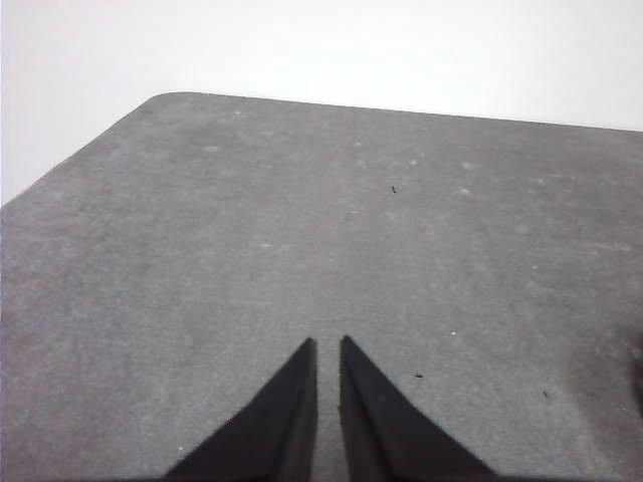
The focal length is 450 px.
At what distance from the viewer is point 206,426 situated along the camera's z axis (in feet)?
0.755

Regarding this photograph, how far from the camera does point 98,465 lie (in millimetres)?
209

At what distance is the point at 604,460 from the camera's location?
231mm

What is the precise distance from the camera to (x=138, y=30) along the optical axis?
652mm

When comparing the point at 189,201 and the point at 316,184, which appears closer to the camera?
the point at 189,201

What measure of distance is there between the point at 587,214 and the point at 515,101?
298 millimetres

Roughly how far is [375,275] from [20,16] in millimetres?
652

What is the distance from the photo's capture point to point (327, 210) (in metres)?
0.425

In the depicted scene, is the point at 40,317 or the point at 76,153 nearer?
the point at 40,317

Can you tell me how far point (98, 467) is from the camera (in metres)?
0.209

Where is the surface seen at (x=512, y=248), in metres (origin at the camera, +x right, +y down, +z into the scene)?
(0.158, 0.006, 0.394)

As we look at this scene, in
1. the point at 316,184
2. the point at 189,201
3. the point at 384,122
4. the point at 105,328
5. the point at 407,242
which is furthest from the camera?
the point at 384,122

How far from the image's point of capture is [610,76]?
2.194ft

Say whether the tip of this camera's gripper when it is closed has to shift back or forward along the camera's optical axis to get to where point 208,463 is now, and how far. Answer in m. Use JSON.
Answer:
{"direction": "back", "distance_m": 0.053}

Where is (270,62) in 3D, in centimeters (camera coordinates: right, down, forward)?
(-8.6, -26.3, 67.2)

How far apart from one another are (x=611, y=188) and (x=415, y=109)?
0.299 m

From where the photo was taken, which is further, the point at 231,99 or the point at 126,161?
the point at 231,99

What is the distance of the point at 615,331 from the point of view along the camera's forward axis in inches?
12.33

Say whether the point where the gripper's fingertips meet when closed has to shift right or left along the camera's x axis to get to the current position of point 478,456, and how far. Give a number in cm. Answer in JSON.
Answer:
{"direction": "right", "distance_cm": 7.3}

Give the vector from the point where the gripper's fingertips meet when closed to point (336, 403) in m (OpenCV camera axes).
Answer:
(0.003, 0.058, 0.124)

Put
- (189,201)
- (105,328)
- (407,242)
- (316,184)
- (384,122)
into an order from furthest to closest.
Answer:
(384,122), (316,184), (189,201), (407,242), (105,328)

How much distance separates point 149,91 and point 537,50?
0.573 m

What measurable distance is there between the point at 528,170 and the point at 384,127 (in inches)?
7.90

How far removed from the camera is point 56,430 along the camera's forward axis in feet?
0.728

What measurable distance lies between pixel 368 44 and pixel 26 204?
48.0 centimetres

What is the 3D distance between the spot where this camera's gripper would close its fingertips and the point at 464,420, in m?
0.156

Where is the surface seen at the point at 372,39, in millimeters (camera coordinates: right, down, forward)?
(61, -287, 651)
